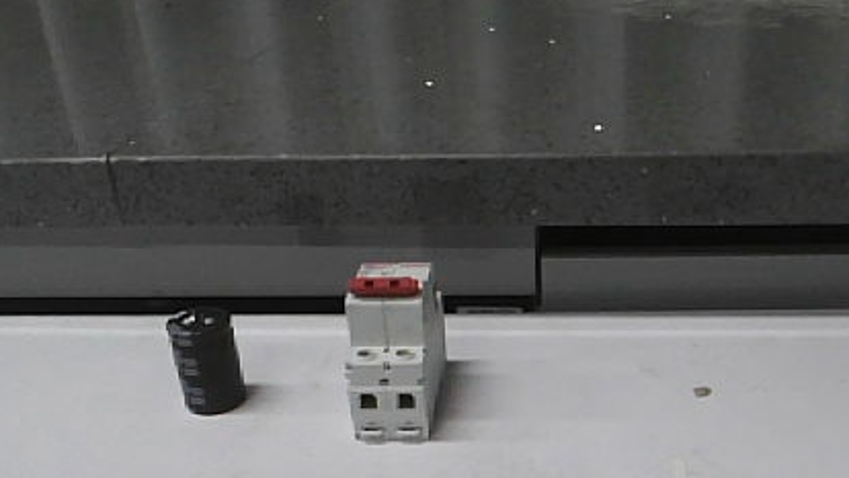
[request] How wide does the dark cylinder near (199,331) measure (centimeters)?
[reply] 2.7 centimeters.
